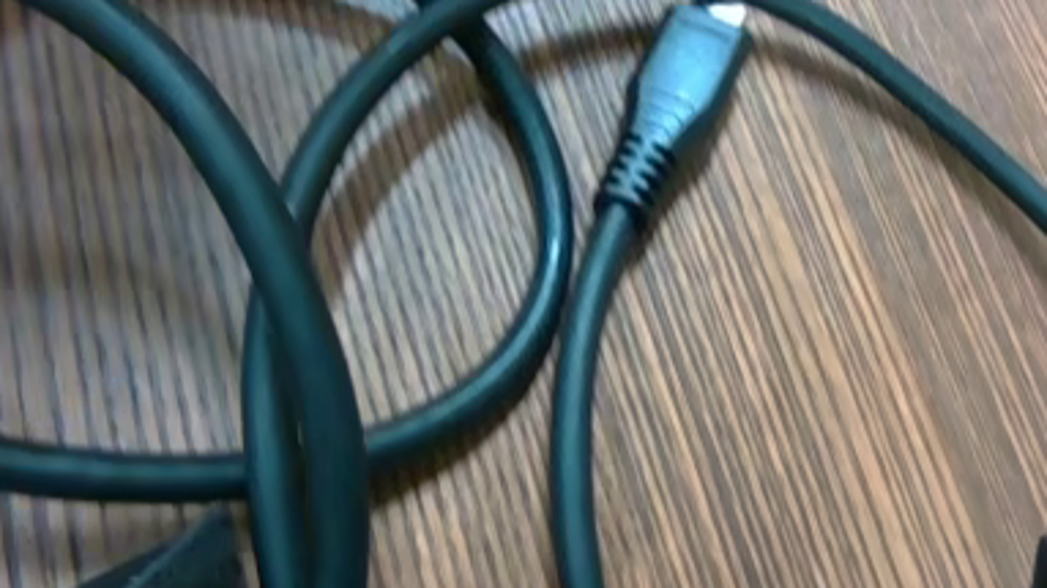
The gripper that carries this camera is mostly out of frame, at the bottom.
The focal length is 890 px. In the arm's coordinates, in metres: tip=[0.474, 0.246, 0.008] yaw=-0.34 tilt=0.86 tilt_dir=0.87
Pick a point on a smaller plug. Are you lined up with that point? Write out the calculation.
Smaller plug: pixel (682, 88)
Going straight down, the gripper lands at: (587, 581)
Error right in the picture: about 0.011 m
Error up in the picture: about 0.071 m
Picture right, in the arm's axes = (cos(yaw), sin(yaw)) = (cos(-0.34), sin(-0.34)) = (0.943, -0.333)
Picture up, in the arm's axes = (-sin(yaw), cos(yaw)) = (0.333, 0.943)
Move = error right * picture right + error up * picture up = 0.011 * (0.943, -0.333) + 0.071 * (0.333, 0.943) = (0.034, 0.063) m
Goal = tip + move = (0.474, 0.246) + (0.034, 0.063) = (0.508, 0.309) m
Length of the move = sqrt(0.034^2 + 0.063^2) = 0.072 m
Lined up (within 0.02 m)? 0.072 >= 0.02, so no
